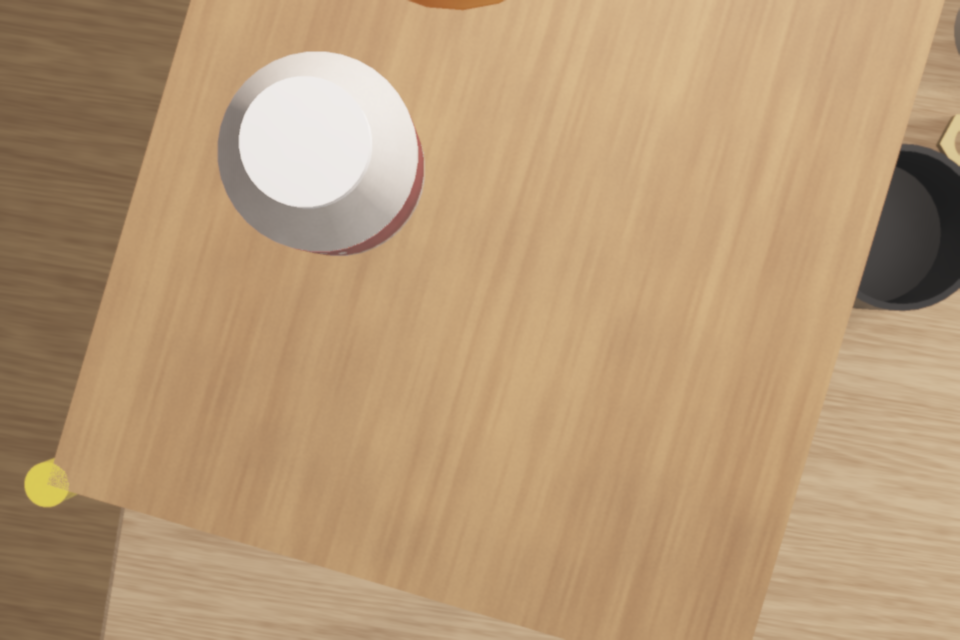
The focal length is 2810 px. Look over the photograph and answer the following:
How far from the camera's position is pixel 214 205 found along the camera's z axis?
794mm

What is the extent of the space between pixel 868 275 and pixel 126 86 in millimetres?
1041

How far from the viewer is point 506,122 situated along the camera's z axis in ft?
2.605

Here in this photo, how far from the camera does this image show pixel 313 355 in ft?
2.608

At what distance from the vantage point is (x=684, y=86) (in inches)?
31.25

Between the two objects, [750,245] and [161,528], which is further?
[161,528]

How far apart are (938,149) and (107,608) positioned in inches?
17.03

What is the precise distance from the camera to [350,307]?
79.5 cm

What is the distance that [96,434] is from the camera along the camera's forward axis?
31.31 inches

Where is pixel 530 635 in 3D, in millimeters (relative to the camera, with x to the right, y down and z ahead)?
(23, 144, 1283)

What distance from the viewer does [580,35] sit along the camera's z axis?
794 millimetres

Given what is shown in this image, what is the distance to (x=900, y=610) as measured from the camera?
1.282m

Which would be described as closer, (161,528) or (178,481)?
(178,481)

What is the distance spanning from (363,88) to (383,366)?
0.137m

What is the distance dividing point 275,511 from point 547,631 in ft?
0.276

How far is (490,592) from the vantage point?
0.795 metres

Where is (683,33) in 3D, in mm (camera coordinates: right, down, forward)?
(57, -81, 794)

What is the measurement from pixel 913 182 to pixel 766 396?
19.79 inches

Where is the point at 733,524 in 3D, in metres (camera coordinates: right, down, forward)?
(0.072, 0.058, 0.795)

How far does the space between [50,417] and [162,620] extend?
3.088 ft
